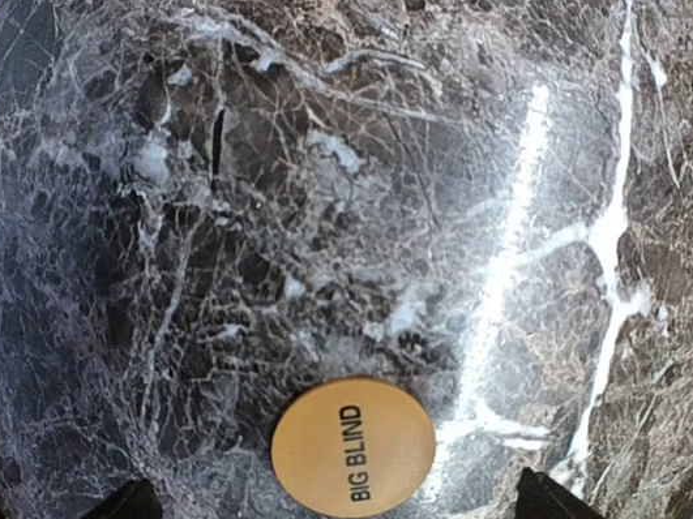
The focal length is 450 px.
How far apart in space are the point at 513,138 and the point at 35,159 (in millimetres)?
138

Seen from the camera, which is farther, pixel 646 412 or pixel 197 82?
pixel 646 412

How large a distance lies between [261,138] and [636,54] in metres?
0.120

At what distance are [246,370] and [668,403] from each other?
0.151 m

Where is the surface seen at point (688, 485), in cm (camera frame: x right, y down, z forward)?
(15.2, 9.7, 13.9)

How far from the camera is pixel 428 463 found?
0.411ft

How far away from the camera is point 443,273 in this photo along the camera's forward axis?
11.9 cm

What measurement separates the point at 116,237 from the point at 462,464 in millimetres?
125

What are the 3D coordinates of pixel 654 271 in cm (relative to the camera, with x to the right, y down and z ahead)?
(10.1, 0.3, 12.3)

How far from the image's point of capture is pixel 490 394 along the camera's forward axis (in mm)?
126

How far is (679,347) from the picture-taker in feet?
0.420

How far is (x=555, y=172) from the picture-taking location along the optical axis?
0.117 meters

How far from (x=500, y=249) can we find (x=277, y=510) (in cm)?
10.6

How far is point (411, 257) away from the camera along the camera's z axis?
0.388ft

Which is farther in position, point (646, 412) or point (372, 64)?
point (646, 412)

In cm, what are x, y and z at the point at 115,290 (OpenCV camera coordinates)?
(-6.6, 0.8, 11.6)

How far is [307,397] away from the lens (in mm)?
121

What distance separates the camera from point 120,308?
0.382ft

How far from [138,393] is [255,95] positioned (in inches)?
3.62

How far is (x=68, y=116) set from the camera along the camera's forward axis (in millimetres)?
107
